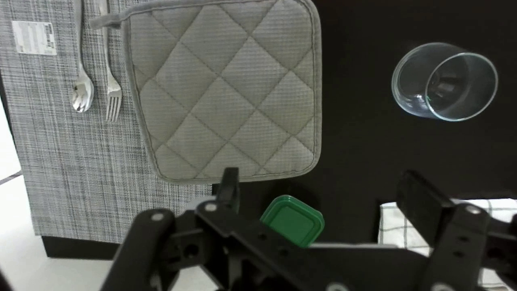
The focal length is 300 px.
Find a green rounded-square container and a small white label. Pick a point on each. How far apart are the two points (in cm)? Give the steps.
Green rounded-square container: at (292, 220), depth ≈ 46.1 cm
Small white label: at (34, 37), depth ≈ 43.7 cm
Offset in the image plane ≈ 47.1 cm
Depth offset = 46.1 - 43.7 = 2.4 cm
Straight-line distance = √(offset in the image plane² + depth offset²) = √(47.1² + 2.4²) = 47.2 cm
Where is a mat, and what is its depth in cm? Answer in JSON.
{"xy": [226, 93], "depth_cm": 32.2}
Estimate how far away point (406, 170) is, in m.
0.449
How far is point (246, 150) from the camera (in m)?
0.344
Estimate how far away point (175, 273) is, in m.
0.113
